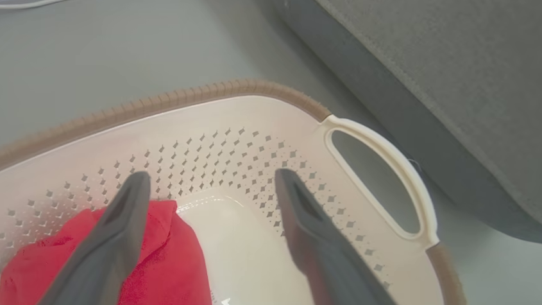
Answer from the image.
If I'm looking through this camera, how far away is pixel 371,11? 370mm
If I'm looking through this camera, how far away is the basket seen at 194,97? 244mm
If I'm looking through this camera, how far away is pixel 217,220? 331mm
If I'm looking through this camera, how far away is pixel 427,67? 349mm
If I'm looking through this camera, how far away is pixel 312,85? 537mm
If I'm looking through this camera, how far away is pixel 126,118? 215mm
